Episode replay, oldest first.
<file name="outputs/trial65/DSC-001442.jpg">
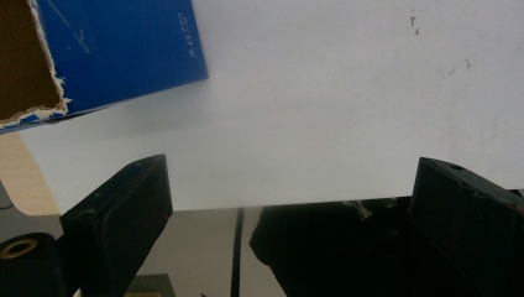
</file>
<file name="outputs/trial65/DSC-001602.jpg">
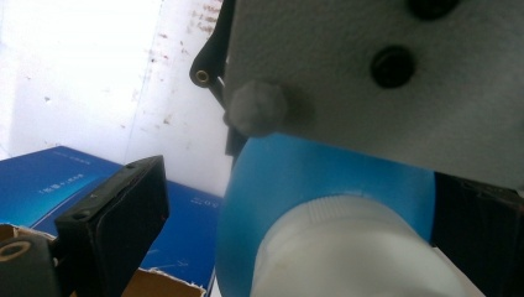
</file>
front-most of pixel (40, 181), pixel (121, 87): Pixel (40, 181)
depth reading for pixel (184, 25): 31.7 cm
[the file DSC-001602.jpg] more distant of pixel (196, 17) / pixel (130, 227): Pixel (196, 17)
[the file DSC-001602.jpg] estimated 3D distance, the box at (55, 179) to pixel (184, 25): 22.1 cm
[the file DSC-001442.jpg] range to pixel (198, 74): 22.8 cm
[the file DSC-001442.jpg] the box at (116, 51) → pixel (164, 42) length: 5.2 cm
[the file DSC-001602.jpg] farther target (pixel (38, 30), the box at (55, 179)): Pixel (38, 30)
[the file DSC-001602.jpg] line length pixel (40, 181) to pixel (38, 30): 19.2 cm
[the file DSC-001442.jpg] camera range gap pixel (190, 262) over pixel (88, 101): 101.6 cm
